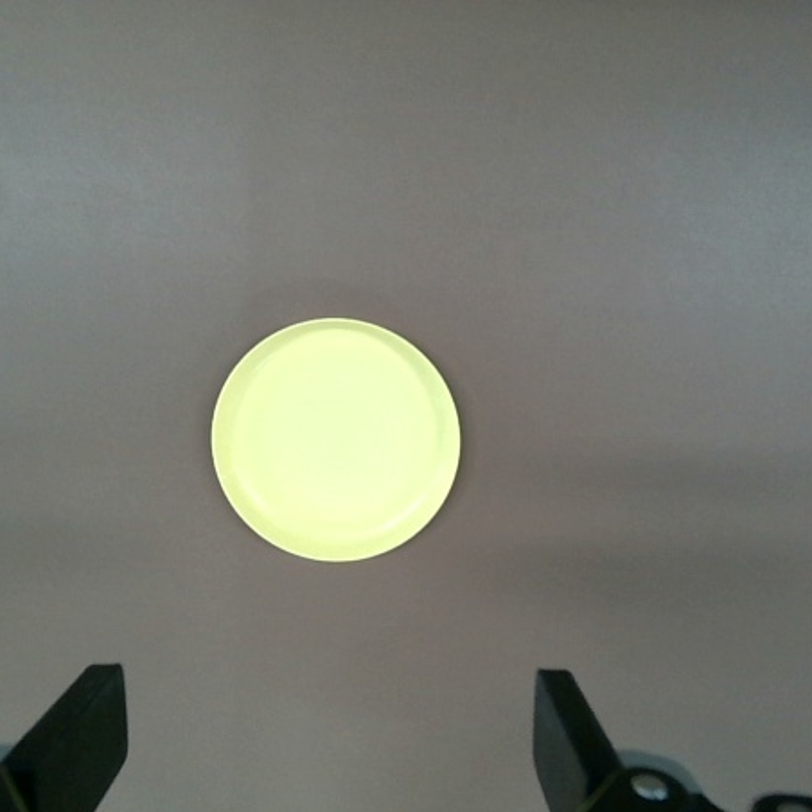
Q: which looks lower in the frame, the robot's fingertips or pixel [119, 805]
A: pixel [119, 805]
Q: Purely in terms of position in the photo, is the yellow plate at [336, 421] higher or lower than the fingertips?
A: higher
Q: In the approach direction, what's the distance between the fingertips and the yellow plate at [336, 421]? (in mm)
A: 366mm
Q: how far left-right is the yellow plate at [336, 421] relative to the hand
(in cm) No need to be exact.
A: 2cm left
